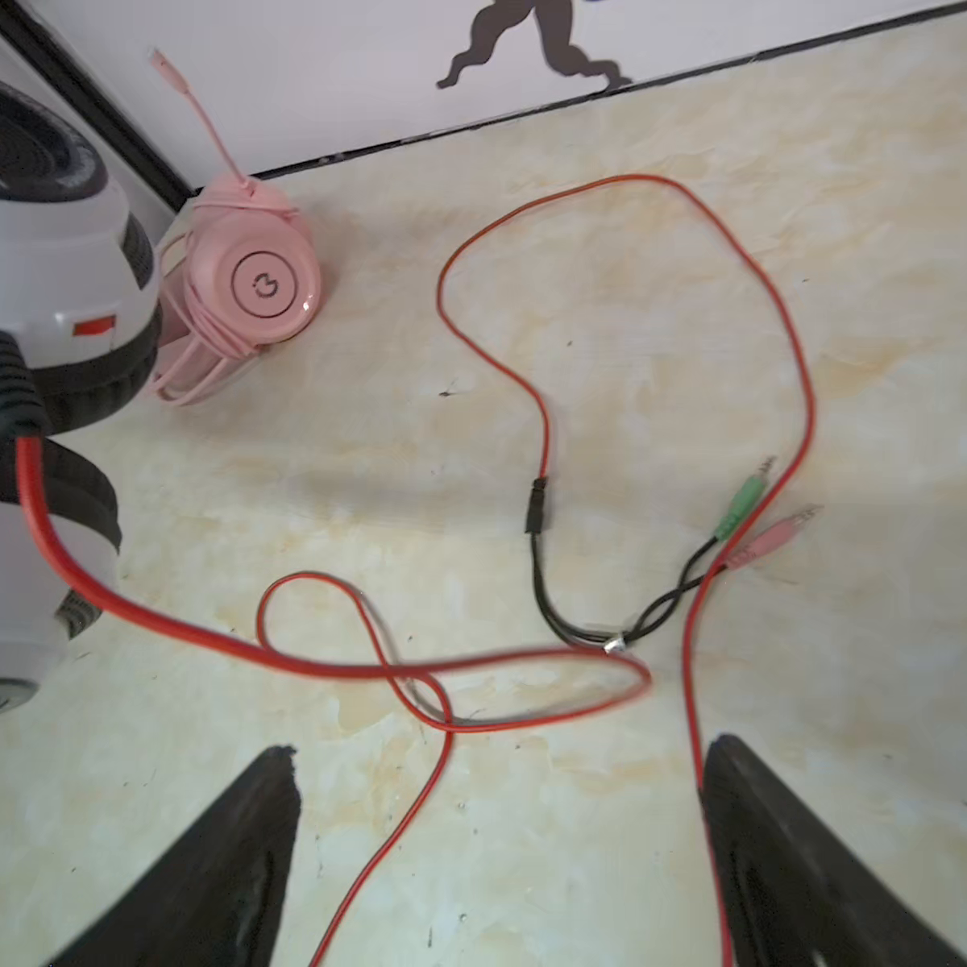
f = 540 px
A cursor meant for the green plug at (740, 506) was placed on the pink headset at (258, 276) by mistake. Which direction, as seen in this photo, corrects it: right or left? Right.
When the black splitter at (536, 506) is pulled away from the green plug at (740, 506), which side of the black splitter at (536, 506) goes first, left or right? Left.
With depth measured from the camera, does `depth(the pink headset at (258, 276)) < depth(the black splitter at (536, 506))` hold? No.
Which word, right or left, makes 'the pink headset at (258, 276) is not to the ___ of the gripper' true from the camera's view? Right.
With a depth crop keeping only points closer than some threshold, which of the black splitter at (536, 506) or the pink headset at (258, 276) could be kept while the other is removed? The black splitter.
